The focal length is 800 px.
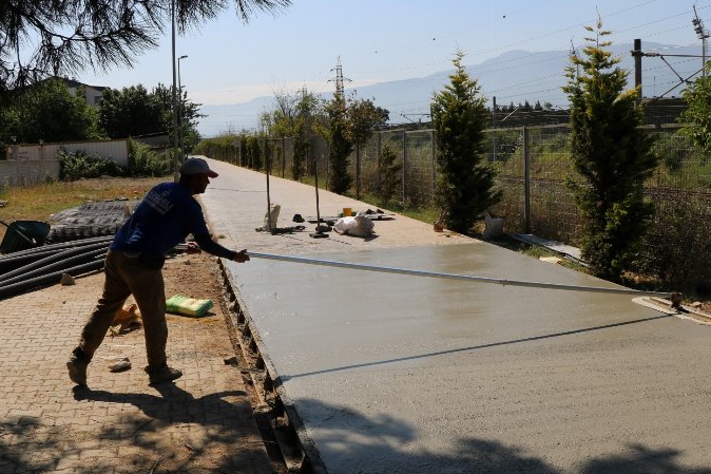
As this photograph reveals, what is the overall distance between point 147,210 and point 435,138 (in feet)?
39.4

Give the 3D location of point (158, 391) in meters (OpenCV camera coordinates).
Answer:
(-1.37, 1.08, 5.57)

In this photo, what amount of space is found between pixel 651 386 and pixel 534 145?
8093 millimetres

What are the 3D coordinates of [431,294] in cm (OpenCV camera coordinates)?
(80, 60, 839)

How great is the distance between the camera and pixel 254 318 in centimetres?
740

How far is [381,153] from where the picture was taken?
20.9 meters

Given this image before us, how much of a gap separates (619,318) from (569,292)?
3.93 feet

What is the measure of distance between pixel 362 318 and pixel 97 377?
96.7 inches

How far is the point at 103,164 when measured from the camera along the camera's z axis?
138ft

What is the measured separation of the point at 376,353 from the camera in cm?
614

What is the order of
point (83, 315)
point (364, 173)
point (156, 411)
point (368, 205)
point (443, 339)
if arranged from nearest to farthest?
point (156, 411) < point (443, 339) < point (83, 315) < point (368, 205) < point (364, 173)

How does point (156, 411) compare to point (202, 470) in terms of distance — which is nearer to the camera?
point (202, 470)

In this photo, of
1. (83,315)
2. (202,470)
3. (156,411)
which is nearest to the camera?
(202,470)

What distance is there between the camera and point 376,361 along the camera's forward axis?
5910 mm

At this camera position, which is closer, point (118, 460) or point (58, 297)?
point (118, 460)

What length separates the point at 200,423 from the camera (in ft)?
16.2

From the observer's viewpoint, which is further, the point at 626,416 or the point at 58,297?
the point at 58,297

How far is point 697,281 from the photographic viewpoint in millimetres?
9137

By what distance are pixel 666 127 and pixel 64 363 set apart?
282 inches

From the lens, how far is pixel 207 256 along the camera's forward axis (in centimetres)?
1234

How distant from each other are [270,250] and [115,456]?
7.37m

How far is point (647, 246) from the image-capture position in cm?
988

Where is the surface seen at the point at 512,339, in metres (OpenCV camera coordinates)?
(1.26, 0.82, 6.42)
